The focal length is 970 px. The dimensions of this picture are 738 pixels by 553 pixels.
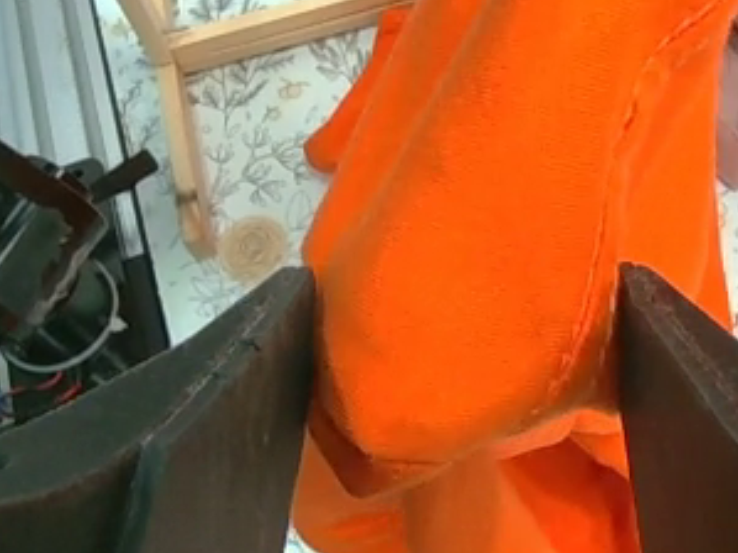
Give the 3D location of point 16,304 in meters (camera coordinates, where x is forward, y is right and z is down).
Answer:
(0.430, -0.148, 0.011)

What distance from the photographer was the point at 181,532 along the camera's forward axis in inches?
3.47

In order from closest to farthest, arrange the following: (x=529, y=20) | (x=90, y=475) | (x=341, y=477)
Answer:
1. (x=90, y=475)
2. (x=529, y=20)
3. (x=341, y=477)

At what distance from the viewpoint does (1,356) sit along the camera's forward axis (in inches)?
20.70

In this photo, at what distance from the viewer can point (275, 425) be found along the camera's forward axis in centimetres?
12.3

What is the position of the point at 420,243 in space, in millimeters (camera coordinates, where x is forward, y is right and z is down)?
(126, 7, -4)

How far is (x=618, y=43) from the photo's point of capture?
0.373 ft

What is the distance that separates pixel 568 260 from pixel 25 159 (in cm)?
35.7

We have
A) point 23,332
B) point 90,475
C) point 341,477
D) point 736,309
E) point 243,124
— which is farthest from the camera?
point 243,124

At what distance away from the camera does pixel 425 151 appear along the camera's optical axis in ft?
0.408

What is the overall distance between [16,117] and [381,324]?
55.2cm

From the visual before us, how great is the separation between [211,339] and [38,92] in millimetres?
564

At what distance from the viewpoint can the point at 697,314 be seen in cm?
11.8

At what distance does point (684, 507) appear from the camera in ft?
0.335

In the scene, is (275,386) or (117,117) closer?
(275,386)

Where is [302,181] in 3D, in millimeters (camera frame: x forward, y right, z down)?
(570, -38, -56)

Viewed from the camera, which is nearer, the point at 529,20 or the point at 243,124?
the point at 529,20

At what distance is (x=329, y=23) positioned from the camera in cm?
60.0

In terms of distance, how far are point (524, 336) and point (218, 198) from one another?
1.519 ft

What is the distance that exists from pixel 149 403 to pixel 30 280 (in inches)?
14.11

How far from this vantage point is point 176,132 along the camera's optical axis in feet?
1.876

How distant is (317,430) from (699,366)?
0.062 metres
